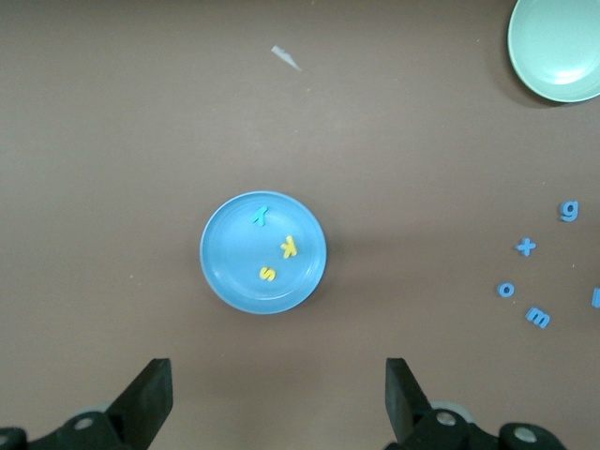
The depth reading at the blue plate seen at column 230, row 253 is 589 mm.
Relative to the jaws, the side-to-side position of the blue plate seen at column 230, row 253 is 108 mm to the left.
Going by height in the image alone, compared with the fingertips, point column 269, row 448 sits lower.
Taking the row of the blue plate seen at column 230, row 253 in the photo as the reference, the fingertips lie below it.
